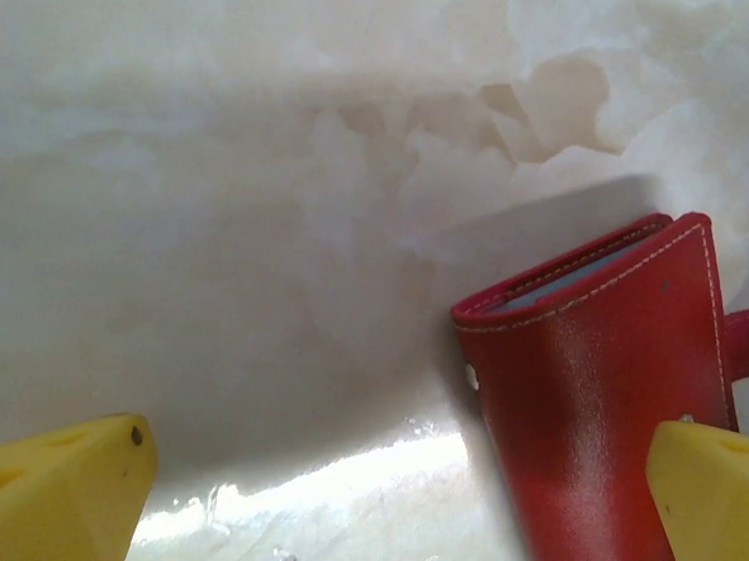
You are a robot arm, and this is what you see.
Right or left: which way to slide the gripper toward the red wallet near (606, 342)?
Right, I think.
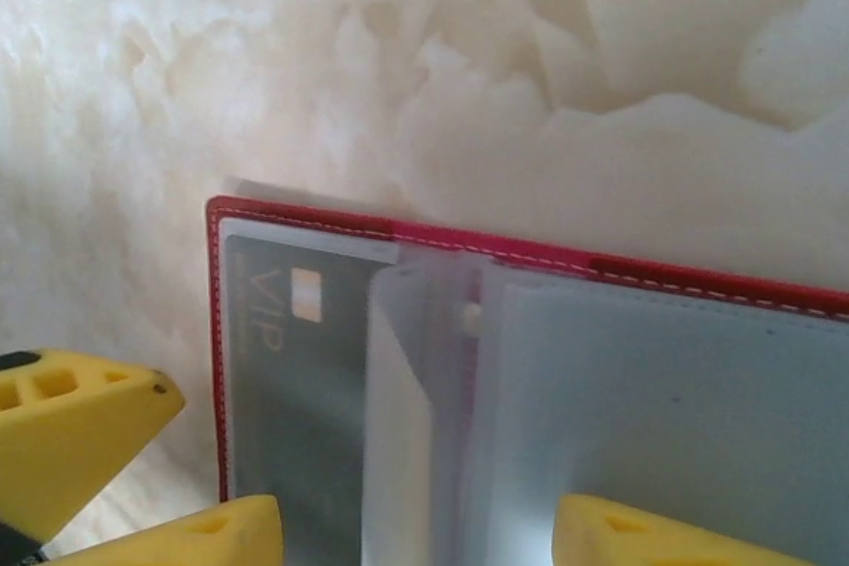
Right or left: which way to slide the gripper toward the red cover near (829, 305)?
Right, I think.
